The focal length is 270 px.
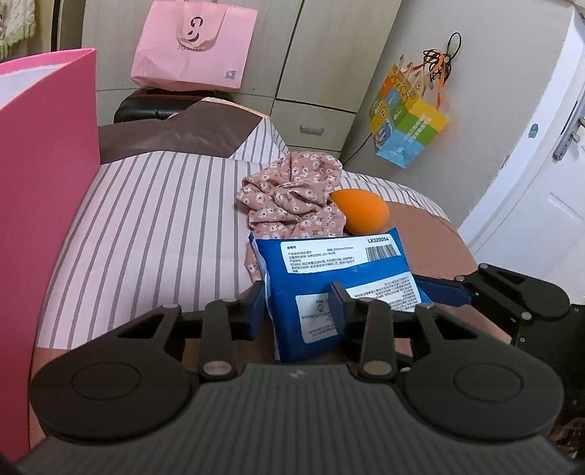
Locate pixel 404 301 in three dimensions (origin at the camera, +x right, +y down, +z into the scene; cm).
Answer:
(7.3, 4.9, 16.7)

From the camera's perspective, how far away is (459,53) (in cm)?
52.6

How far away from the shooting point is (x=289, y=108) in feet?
3.06

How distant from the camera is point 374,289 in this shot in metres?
0.17

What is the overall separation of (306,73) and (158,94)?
50.0 centimetres

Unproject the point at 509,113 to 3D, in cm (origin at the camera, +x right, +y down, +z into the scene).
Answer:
(46.7, -24.9, 41.3)

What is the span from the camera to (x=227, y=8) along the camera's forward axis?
55.6 cm

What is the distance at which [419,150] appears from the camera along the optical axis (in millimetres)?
645

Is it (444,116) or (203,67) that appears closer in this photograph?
(444,116)

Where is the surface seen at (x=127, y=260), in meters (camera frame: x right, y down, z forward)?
(-0.108, 0.021, 0.153)

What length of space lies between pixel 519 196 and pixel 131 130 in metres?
0.81

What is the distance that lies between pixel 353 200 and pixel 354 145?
94.4cm

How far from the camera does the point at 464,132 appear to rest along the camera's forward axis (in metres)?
0.54

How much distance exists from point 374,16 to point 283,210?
948mm

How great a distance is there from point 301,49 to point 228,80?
1.014 ft

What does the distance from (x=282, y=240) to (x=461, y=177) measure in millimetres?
579

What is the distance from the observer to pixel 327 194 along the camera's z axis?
0.20 metres

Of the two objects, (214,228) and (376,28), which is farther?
(376,28)

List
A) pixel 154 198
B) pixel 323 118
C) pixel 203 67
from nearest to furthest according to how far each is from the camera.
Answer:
1. pixel 154 198
2. pixel 203 67
3. pixel 323 118

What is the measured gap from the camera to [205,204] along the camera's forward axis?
211 millimetres

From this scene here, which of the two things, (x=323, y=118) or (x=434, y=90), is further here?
(x=323, y=118)

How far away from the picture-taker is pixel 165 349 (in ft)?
0.22

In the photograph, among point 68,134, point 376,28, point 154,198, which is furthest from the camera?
point 376,28
